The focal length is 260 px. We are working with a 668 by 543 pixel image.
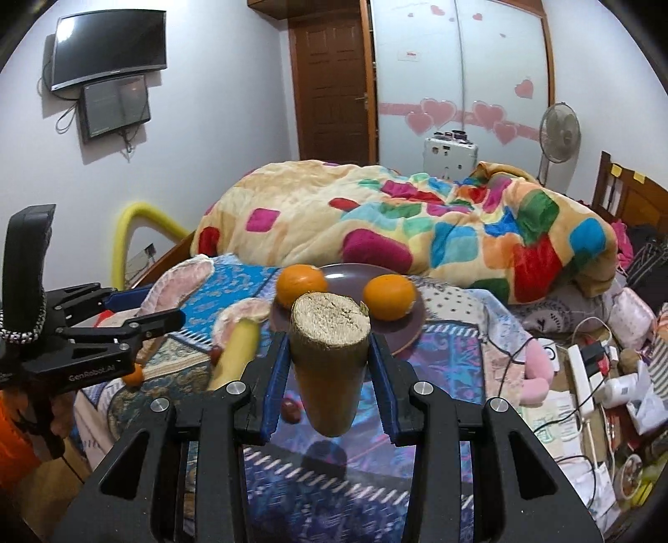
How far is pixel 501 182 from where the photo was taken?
68.5cm

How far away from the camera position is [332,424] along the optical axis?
0.131m

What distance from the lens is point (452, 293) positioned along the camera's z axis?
0.348 meters

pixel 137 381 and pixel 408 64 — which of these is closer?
pixel 137 381

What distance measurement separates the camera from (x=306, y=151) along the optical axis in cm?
267.3

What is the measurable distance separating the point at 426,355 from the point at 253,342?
0.196 m

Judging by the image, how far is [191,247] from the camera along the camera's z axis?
0.794 metres

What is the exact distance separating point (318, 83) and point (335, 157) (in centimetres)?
86.8

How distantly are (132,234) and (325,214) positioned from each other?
1104mm

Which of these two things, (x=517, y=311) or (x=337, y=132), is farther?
(x=337, y=132)

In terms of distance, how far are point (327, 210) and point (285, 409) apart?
54.8 cm

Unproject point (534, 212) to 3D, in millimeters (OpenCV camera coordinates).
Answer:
(543, -169, 498)

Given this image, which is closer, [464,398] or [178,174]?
[464,398]

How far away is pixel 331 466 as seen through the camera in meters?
0.175

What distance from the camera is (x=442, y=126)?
1604mm

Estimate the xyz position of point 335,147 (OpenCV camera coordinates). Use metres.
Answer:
(0.092, -1.396, 2.537)

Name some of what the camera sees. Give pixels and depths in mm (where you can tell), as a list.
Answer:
- brown plate (401, 330): 292 mm
- dark red fruit (291, 412): 214 mm
- power strip (583, 376)

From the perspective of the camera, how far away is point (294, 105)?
2369mm
